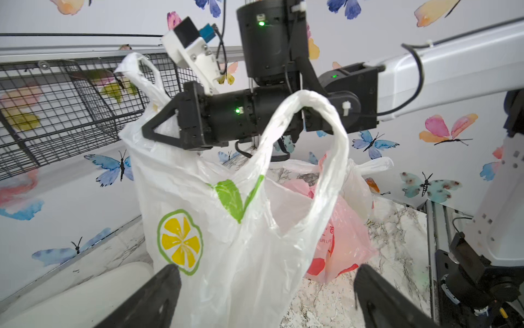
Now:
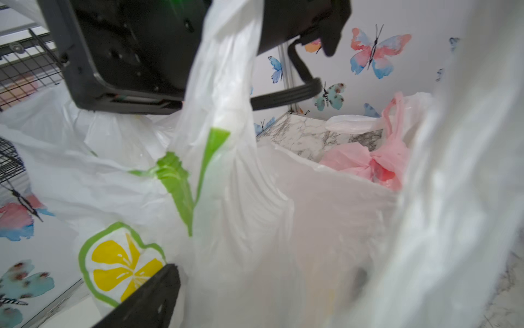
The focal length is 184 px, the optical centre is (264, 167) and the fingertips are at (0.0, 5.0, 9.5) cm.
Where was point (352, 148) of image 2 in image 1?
[299, 183]
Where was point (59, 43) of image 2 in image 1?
[187, 123]
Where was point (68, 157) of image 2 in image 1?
[173, 168]
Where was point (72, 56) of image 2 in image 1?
[192, 130]
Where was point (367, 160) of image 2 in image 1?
[307, 191]
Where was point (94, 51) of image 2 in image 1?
[203, 130]
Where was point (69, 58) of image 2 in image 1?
[188, 129]
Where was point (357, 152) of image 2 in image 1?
[302, 185]
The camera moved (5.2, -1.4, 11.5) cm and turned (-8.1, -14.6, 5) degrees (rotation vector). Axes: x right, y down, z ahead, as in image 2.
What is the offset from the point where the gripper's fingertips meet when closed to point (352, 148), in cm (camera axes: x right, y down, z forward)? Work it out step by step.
In image 1: (299, 183)
Lens distortion: small
With the camera's turn undone = (299, 183) rotated by (8.1, 14.6, -5) degrees = (351, 152)
Parallax in y = 152 - 148 = 4 px, too small to triangulate
Depth: about 29.0 cm
Right of the camera: about 13.9 cm
Down from the camera: about -2.7 cm
From the fingertips = (right, down, depth) - fingertips = (13.9, -2.7, 29.0) - (0.0, 5.0, 9.5) = (13.9, -7.7, 19.5) cm
Between the fingers? no
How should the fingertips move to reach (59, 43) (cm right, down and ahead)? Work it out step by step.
In image 1: (187, 123)
Lens distortion: small
With the camera's turn undone = (187, 123) rotated by (8.1, 14.6, -5) degrees = (231, 103)
Parallax in x = 231 - 59 = 172 px
Pixels from centre = 231 - 264 = -33 px
Depth = (focal length * move right - pixels from centre * move ahead) / parallax = (184 * 5.2 - (-33) * 11.5) / 172 = (956.8 - (-379.5)) / 172 = 1336.3 / 172 = 7.8 cm
Right of the camera: about -8.7 cm
Down from the camera: about -4.9 cm
From the fingertips = (right, down, depth) - fingertips = (-8.7, -4.9, 7.8) - (0.0, 5.0, 9.5) = (-8.7, -9.9, -1.7) cm
Between the fingers? no
